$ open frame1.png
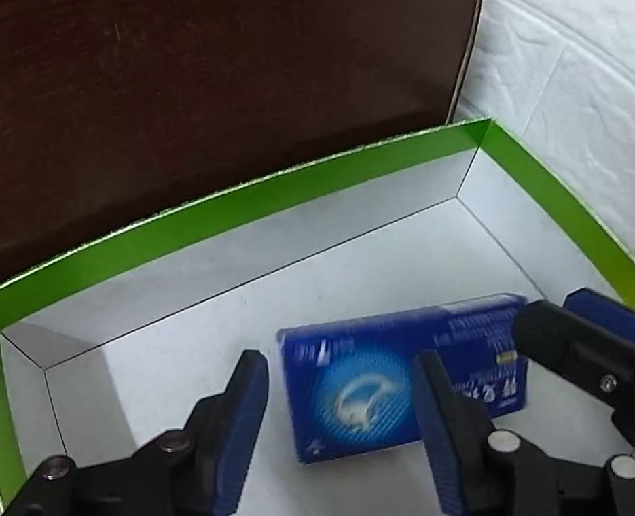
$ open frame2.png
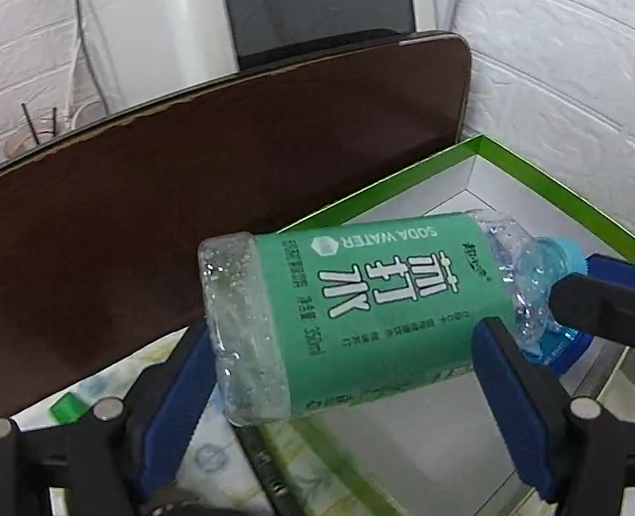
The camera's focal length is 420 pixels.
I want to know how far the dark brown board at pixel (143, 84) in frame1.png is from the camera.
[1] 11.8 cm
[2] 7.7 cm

1

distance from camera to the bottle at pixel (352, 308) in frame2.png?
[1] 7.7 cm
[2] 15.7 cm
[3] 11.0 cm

3

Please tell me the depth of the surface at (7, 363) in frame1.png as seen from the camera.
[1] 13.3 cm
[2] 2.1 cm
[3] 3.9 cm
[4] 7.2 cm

1

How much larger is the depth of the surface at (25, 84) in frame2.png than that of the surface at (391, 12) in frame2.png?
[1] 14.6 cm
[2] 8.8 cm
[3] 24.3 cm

3

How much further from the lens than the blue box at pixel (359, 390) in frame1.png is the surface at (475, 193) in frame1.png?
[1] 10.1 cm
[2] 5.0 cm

1

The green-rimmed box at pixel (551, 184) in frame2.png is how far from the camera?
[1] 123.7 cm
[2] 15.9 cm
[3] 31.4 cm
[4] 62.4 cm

3

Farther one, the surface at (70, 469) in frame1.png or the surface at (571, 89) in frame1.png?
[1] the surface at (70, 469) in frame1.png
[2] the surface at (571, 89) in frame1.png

2

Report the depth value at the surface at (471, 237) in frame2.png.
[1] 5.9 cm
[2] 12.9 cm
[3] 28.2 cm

2

